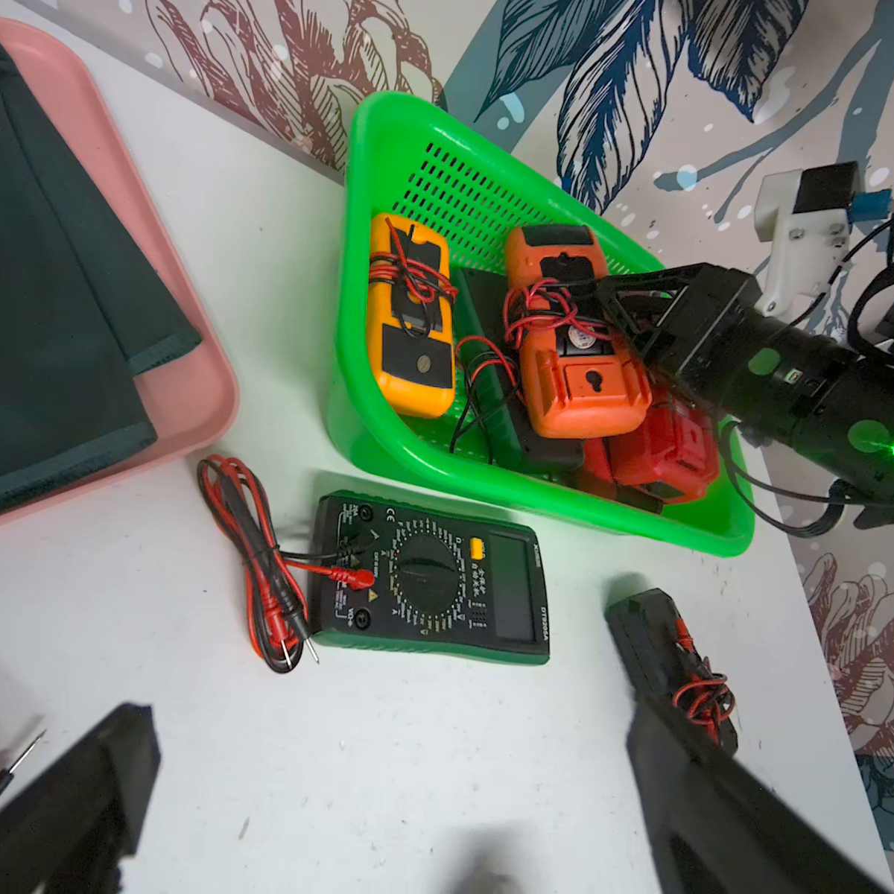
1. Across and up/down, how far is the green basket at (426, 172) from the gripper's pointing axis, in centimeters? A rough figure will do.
To center the green basket at (426, 172) on the tool axis, the gripper moves 2 cm to the right and 8 cm up.
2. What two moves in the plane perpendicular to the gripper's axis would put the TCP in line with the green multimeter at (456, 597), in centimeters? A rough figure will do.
The in-plane displacement from the gripper axis to the green multimeter at (456, 597) amounts to 4 cm to the right and 13 cm down.
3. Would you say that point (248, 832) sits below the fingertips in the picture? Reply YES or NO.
YES.
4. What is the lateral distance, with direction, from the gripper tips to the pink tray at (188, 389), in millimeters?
Looks like 117 mm to the left.
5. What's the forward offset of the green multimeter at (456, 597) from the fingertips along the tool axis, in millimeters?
About 168 mm.
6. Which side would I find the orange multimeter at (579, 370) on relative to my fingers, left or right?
My answer: right.
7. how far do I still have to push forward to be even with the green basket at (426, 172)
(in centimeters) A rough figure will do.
About 36 cm.
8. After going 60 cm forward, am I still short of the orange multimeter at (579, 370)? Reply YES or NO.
NO.
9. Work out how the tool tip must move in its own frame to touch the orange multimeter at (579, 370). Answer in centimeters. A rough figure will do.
It's 13 cm to the right, 3 cm down and 26 cm forward.
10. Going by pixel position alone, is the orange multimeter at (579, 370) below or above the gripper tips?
In the shot, the orange multimeter at (579, 370) is above the gripper tips.
